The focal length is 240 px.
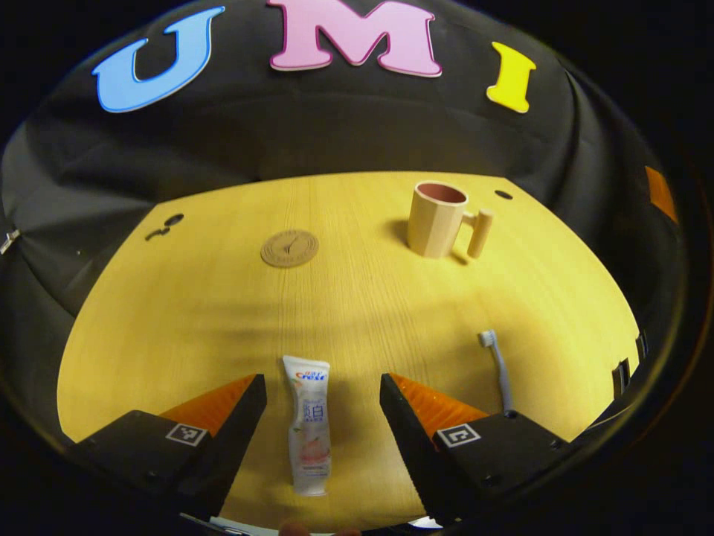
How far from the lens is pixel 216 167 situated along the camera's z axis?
0.452m

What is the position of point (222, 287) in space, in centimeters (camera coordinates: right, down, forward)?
(-18.8, 3.2, 29.5)

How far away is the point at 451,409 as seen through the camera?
0.092m

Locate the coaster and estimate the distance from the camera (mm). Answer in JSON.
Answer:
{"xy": [289, 248], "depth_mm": 364}

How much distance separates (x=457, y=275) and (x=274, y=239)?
0.298 meters

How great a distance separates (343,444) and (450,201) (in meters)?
0.386

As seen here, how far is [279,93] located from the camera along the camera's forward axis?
33.2 cm

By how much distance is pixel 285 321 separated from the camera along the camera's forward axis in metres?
0.265

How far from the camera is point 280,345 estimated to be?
0.240m

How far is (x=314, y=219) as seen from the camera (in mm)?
430

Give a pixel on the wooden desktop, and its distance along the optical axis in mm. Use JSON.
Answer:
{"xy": [184, 313], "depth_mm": 254}

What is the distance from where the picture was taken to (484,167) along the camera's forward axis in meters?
0.598

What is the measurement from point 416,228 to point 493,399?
0.921 ft

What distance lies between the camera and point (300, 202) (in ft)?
1.575

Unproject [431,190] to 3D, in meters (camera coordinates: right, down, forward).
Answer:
(0.122, -0.138, 0.349)

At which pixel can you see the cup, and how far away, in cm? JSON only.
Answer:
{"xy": [437, 219], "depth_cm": 30.9}

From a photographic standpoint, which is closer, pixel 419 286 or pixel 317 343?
pixel 317 343

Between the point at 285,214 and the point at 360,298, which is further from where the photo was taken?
the point at 285,214

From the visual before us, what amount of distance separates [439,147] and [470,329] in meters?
0.518

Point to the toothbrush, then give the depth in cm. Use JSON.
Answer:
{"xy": [498, 368], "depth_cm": 22.3}

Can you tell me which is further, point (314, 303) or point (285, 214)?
point (285, 214)
